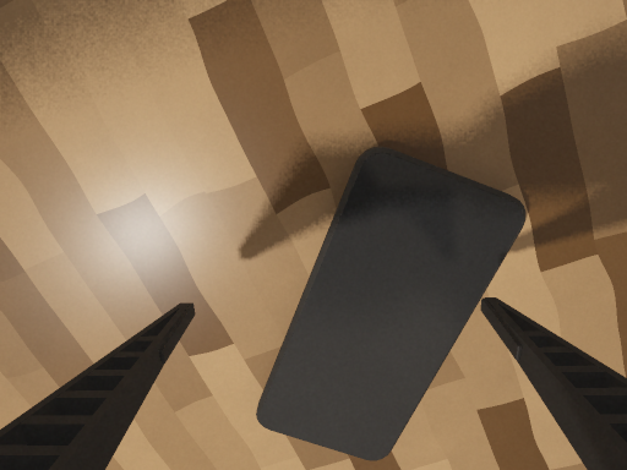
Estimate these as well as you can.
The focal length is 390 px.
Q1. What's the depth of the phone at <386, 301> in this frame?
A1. Maybe 17.0 cm.

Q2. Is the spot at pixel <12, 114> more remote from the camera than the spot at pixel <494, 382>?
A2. no

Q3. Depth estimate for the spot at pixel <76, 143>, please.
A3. 15.9 cm or so.

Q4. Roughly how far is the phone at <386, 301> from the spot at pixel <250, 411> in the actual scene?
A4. That's roughly 9.8 cm.

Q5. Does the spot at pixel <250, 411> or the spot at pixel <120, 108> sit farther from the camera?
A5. The spot at pixel <250, 411>, I'd say.

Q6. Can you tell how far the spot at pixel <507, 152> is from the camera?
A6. It's about 15.4 cm away.

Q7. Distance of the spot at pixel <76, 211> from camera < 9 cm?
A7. no

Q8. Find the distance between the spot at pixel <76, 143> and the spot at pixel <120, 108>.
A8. Roughly 2.5 cm.

